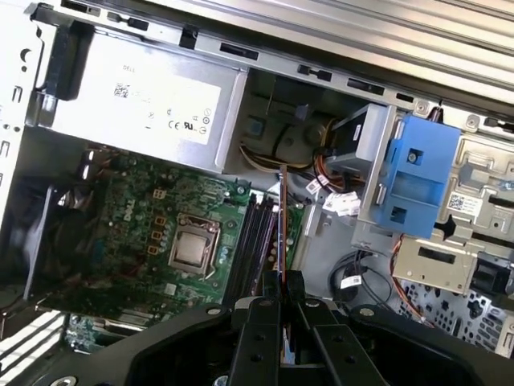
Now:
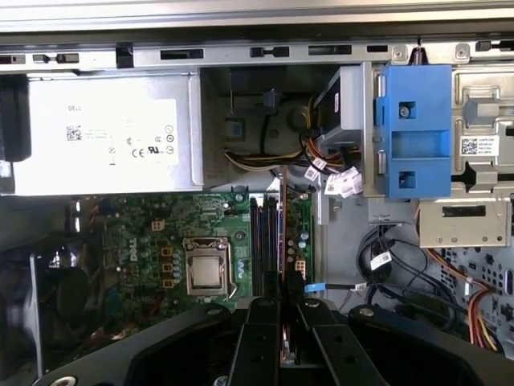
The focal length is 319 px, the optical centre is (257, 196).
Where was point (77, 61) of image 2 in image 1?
[145, 29]
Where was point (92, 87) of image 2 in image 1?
[150, 55]
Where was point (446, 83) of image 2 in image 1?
[453, 144]
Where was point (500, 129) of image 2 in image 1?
[485, 195]
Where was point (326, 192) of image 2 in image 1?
[324, 207]
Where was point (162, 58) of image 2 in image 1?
[221, 49]
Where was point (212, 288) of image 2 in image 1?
[192, 265]
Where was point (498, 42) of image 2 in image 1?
[503, 123]
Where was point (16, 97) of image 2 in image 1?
[79, 43]
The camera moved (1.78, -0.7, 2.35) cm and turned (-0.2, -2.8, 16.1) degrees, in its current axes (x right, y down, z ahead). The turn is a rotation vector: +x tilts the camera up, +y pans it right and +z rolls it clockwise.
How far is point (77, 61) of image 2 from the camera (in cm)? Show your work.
Match in image 1: (145, 29)
Lens distortion: small
With the camera's turn undone = (145, 29) rotated by (0.2, 2.8, -16.1) degrees = (121, 66)
Parallax in x = 121 - 77 = 44 px
Pixels from centre = 121 - 257 = -136 px
Depth = (focal length · move right - pixels from centre · move ahead) / parallax = (319 · 1.78 - (-136) · 2.35) / 44 = (567.82 - (-319.6)) / 44 = 887.42 / 44 = 20.2 cm
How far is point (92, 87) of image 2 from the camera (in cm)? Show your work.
Match in image 1: (150, 55)
Lens distortion: small
With the camera's turn undone = (150, 55) rotated by (0.2, 2.8, -16.1) degrees = (133, 89)
Parallax in x = 133 - 92 = 41 px
Pixels from centre = 133 - 257 = -124 px
Depth = (focal length · move right - pixels from centre · move ahead) / parallax = (319 · 1.78 - (-124) · 2.35) / 41 = (567.82 - (-291.4)) / 41 = 859.22 / 41 = 21.0 cm
